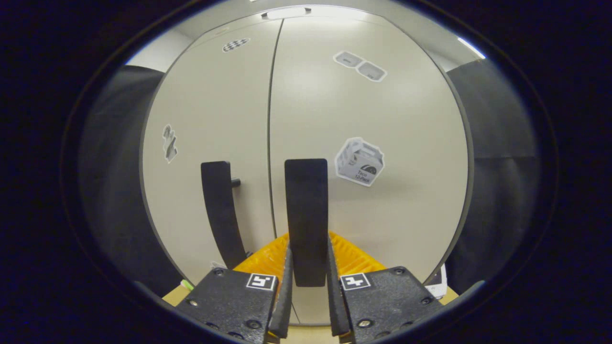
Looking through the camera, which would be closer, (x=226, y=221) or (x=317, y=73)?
(x=226, y=221)

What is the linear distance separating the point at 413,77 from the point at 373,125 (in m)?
0.12

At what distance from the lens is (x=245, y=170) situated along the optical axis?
14.3cm

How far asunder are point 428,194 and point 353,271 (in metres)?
0.14

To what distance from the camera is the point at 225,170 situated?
10.3 centimetres

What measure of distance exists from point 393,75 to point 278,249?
242 millimetres

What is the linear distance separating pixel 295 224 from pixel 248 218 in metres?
0.07

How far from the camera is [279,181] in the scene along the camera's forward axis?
0.14m

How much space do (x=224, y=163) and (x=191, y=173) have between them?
8.6 centimetres

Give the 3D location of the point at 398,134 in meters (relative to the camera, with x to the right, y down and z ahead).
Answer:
(0.095, -0.048, 0.133)

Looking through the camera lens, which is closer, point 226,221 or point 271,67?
point 226,221

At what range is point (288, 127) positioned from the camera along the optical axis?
13.8 centimetres

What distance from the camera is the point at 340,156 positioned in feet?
0.45

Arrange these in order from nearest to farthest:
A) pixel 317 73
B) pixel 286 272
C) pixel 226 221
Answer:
pixel 286 272, pixel 226 221, pixel 317 73

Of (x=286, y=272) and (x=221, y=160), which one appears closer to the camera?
(x=286, y=272)

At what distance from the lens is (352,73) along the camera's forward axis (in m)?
0.13

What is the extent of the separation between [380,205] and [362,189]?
0.03 metres

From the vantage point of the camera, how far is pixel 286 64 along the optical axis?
131 millimetres

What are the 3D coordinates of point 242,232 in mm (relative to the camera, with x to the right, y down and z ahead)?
(-73, 73, 150)

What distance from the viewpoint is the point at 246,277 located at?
0.06 meters

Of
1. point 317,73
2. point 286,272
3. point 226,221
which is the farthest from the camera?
point 317,73

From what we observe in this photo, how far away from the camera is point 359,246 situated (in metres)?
0.15

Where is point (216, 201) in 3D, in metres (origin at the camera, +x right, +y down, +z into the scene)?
(-0.071, 0.023, 0.104)
